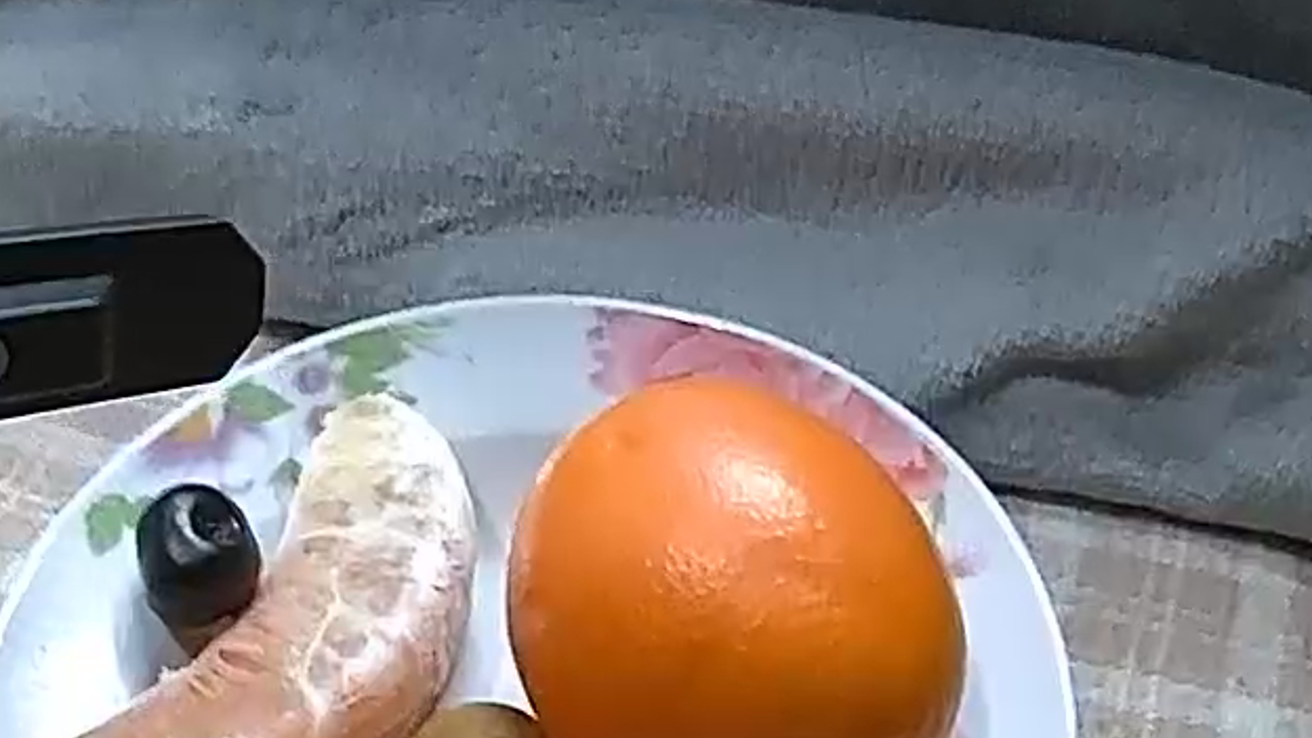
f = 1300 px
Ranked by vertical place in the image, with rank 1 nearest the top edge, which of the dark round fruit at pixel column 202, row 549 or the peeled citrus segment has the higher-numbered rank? The peeled citrus segment.
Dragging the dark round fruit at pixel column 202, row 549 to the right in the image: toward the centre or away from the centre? Toward the centre.
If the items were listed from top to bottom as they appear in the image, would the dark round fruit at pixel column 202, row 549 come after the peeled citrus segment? No.
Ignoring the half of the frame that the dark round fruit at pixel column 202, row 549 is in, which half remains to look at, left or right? Right.
